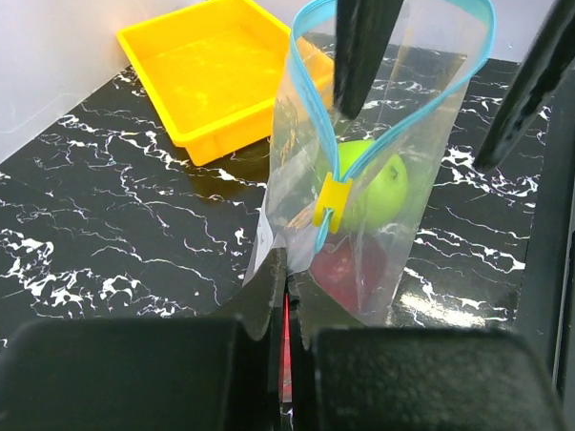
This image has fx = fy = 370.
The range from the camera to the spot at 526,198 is 41.2 cm.
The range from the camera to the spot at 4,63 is 53.2 cm.
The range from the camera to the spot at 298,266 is 12.3 cm.
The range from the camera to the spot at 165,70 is 67.2 cm.
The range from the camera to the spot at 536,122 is 48.7 cm.
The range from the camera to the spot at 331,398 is 3.3 cm.
